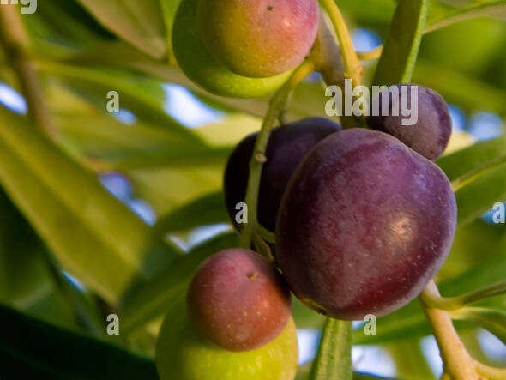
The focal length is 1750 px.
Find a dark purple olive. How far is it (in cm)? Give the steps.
Pixel: (363, 225)
Edges: (315, 308), (408, 148)
Size in pixels = √((408 - 315)² + (308 - 148)²) = 185 px
Actual size ≈ 1.9 cm
Depth = focal length · actual size / size in pixels = 1750 · 1.9 / 185 = 18.0 cm
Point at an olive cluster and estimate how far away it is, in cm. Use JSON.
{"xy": [309, 169], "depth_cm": 18.0}
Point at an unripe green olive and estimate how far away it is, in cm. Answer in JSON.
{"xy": [223, 370], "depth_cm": 19.0}
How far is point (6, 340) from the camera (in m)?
0.249
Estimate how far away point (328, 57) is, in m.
0.198
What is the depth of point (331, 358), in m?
0.209
